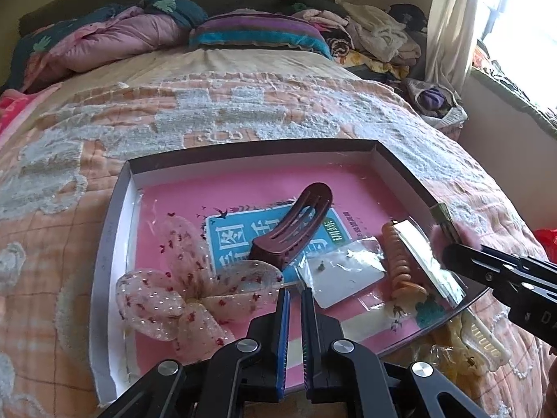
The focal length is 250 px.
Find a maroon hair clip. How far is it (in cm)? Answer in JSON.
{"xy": [277, 247], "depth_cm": 18.5}
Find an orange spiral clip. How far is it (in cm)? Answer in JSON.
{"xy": [396, 253], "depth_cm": 20.6}
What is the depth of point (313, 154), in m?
0.286
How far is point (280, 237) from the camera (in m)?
0.197
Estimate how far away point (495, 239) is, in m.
0.282
